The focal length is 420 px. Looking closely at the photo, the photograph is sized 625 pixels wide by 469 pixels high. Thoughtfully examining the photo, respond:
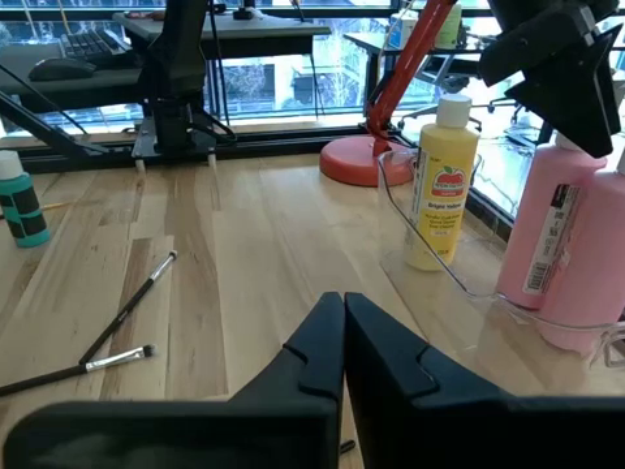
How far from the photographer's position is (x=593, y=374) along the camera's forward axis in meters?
0.31

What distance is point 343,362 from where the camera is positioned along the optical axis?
6.9cm

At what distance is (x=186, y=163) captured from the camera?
2.162ft

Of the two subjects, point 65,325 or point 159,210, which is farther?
point 159,210

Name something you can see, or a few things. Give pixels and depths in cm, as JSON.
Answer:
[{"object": "yellow bottle", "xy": [445, 184], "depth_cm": 37.1}]

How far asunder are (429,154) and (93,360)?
318 millimetres

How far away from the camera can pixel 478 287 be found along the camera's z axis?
0.40 metres

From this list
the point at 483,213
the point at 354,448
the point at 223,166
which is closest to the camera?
the point at 354,448

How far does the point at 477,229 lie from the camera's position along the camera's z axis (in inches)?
19.53

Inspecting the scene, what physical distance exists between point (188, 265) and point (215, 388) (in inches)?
6.37

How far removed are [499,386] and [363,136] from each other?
1.571 ft

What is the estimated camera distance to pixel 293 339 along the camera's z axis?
76 mm

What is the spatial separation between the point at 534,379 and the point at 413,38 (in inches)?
15.02

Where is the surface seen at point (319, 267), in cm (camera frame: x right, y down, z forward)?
(0.7, 3.3, 42.6)

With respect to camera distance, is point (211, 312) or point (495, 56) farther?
point (211, 312)

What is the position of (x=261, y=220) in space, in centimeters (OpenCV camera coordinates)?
(-6.2, -1.6, 50.7)

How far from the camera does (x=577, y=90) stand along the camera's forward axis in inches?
10.59

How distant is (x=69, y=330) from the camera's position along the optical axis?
343mm
